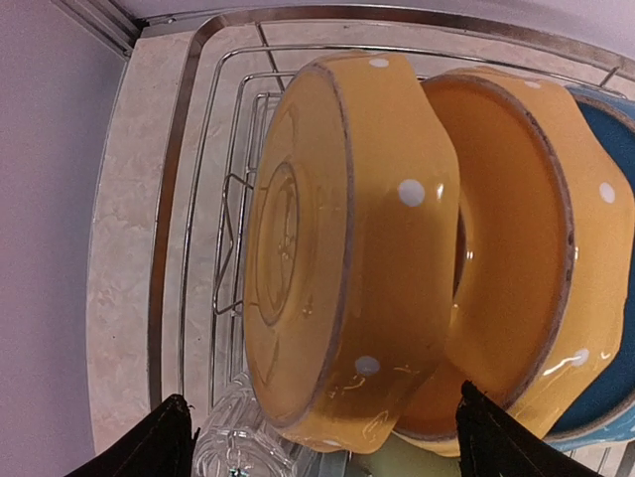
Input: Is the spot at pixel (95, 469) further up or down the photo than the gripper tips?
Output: In the photo, the spot at pixel (95, 469) appears further down.
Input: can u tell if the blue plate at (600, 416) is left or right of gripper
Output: For the blue plate at (600, 416), it's right.
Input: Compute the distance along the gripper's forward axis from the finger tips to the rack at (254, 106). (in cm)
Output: Around 24.9 cm forward.
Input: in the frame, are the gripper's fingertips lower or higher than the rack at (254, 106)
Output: In the frame, the gripper's fingertips appear lower than the rack at (254, 106).
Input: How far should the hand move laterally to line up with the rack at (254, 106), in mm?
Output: For the rack at (254, 106): 56 mm left.
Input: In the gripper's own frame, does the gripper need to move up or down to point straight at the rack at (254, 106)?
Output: It's up.
